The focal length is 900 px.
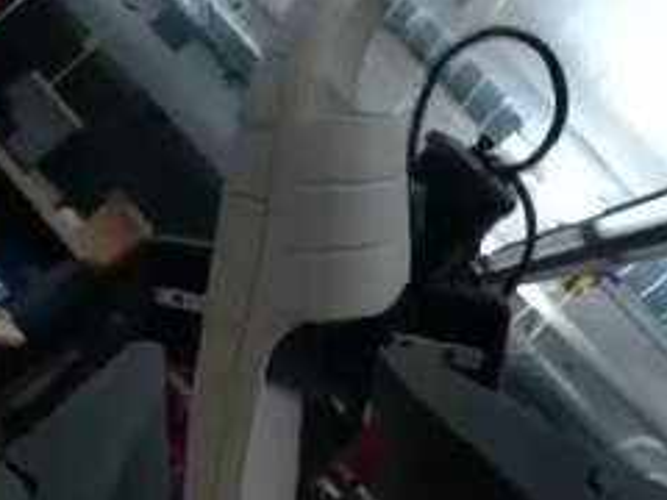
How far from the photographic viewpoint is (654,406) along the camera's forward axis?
4948mm

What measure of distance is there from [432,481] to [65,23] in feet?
16.239

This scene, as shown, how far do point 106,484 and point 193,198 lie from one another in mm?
4746

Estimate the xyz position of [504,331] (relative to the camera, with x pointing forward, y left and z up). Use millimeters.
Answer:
(436, -77, -38)

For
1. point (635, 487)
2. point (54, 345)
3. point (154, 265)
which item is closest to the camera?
point (635, 487)

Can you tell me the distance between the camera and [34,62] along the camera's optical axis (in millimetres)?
4554

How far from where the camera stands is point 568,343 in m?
5.064

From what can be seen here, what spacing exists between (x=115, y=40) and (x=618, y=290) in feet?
9.250

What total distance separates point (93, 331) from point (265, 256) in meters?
4.095

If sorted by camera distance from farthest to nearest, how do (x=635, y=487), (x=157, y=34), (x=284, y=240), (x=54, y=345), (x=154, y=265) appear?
(x=157, y=34), (x=54, y=345), (x=154, y=265), (x=284, y=240), (x=635, y=487)

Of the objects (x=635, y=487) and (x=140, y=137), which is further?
(x=140, y=137)

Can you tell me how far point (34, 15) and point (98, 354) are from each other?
1872mm

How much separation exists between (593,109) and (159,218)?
7.010 ft

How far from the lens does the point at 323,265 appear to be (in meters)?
0.332

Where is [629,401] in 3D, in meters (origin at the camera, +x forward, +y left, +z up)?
(4.973, -1.502, -0.784)

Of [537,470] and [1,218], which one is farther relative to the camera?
[1,218]

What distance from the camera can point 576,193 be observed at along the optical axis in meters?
4.408

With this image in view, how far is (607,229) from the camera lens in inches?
122.80

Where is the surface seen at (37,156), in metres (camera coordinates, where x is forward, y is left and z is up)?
(4.415, 1.510, 0.475)

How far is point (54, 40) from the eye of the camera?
461.9cm

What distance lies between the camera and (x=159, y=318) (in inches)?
18.67

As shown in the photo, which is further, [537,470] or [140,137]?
[140,137]

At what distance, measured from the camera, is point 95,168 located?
4.557m
